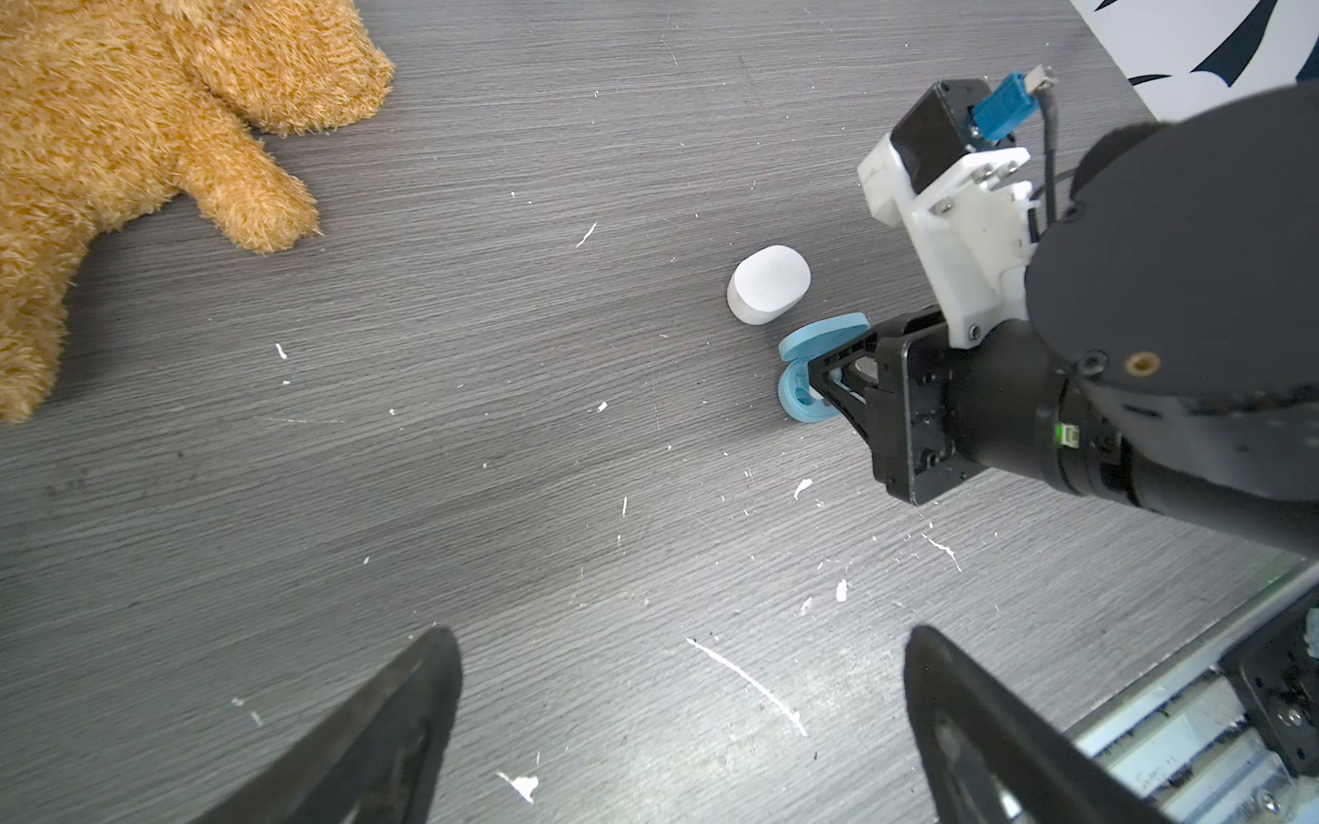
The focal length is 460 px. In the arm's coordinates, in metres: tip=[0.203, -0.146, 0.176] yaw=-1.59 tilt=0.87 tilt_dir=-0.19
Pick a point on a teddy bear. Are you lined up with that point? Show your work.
Teddy bear: pixel (139, 87)
Going straight down, the gripper lands at: (609, 621)
Offset right in the picture ≈ -0.243 m
Offset up in the picture ≈ 0.225 m
Picture right, in the arm's axes = (cos(yaw), sin(yaw)) = (cos(-1.59), sin(-1.59)) = (-0.019, -1.000)
Picture up, in the arm's axes = (-sin(yaw), cos(yaw)) = (1.000, -0.019)
Move = offset right × picture right + offset up × picture up = -0.243 × (-0.019, -1.000) + 0.225 × (1.000, -0.019) = (0.230, 0.239) m
Target = tip + move = (0.203, -0.146) + (0.230, 0.239) = (0.433, 0.093) m
Distance to move = √(0.230² + 0.239²) = 0.332 m
Lined up (within 0.02 m)? 0.332 ≥ 0.02, so no
